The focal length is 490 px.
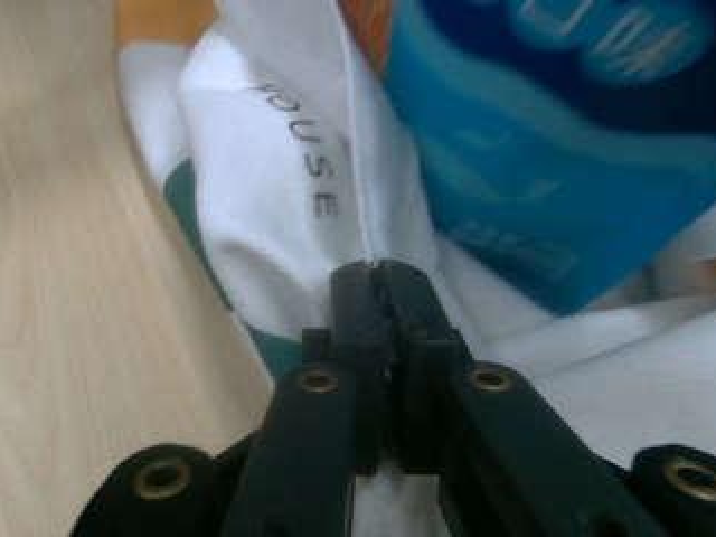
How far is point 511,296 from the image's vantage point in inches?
6.70

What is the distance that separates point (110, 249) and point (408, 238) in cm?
10.4

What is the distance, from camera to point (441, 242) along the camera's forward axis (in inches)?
6.76

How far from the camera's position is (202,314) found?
16.0 cm

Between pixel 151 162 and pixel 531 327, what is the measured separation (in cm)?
14.8

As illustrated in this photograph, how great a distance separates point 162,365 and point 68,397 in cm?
3.0

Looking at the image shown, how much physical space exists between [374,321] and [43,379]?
12.2 centimetres

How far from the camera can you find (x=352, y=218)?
12.9 centimetres

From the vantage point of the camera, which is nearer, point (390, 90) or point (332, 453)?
point (332, 453)

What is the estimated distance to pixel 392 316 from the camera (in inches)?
3.52

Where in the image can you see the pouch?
[580, 124]

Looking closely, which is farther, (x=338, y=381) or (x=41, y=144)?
(x=41, y=144)

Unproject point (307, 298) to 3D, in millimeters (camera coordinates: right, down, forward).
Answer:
(-12, 7, 117)

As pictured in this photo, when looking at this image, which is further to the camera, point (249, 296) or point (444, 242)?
point (444, 242)

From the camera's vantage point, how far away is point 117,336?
15.5cm

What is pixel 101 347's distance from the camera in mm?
153

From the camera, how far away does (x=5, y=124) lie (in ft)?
0.599

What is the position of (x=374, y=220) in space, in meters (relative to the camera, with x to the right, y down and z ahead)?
(0.004, -0.012, 0.122)
